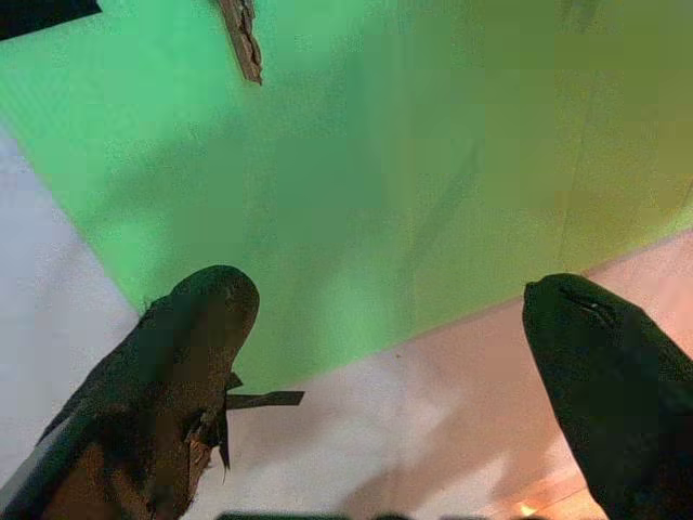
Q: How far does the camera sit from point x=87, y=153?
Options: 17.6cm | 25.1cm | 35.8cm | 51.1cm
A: 17.6cm
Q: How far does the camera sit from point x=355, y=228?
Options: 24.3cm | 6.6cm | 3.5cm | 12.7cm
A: 24.3cm
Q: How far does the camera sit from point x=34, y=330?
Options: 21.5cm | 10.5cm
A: 21.5cm
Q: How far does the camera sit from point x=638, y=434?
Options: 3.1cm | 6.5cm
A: 6.5cm
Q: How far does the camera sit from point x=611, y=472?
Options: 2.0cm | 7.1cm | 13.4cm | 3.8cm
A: 7.1cm
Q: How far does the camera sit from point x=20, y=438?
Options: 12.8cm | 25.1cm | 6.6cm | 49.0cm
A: 25.1cm
